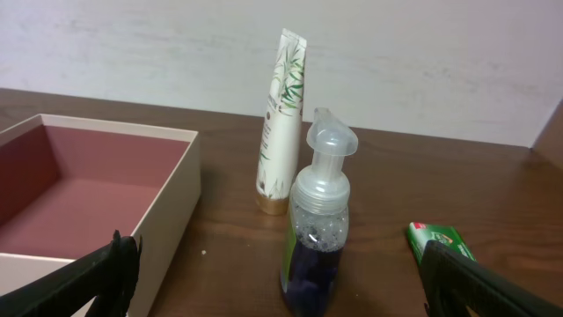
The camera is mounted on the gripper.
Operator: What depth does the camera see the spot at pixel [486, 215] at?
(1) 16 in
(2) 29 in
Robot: (1)
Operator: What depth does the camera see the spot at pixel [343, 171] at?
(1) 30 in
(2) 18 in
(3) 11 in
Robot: (2)
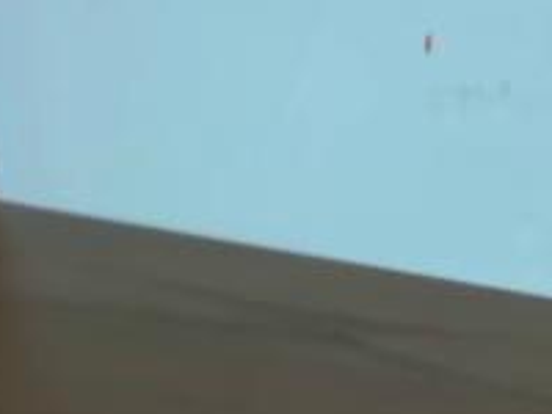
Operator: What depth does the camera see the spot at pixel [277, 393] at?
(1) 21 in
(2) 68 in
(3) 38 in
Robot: (1)
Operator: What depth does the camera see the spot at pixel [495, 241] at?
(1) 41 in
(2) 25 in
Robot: (2)
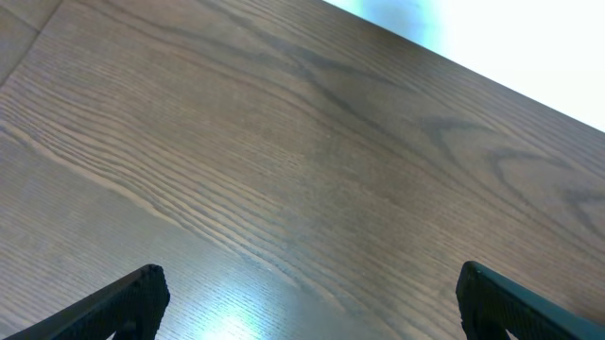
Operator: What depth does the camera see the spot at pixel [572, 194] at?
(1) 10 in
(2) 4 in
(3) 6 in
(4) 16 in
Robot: (4)
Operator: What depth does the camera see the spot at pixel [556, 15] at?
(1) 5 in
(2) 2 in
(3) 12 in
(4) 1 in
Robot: (3)
